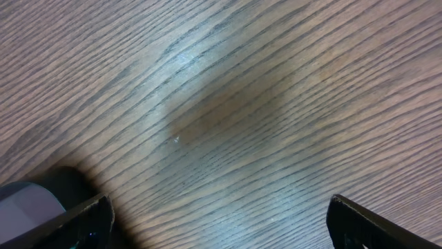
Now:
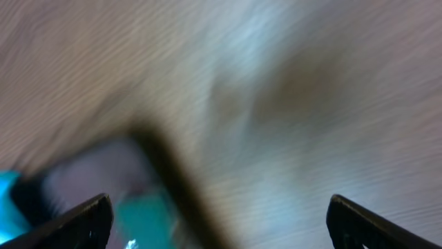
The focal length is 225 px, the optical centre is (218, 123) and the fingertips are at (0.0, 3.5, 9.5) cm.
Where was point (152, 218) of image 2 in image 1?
out of view
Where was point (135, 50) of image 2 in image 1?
[52, 87]
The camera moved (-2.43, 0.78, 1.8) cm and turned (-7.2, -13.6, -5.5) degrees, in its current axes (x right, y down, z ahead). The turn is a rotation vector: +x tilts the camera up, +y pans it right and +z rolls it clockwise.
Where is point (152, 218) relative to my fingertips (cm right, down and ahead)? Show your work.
In image 1: out of view, so can't triangulate
Estimated depth: about 23.3 cm
Right of the camera: about -7.0 cm
Down from the camera: about 9.9 cm
Offset = (right, down, depth) - fingertips = (-7.0, 9.9, 23.3) - (0.0, 3.5, 9.5) = (-7.0, 6.4, 13.8) cm
If I closed now, would that point be between the fingertips? no
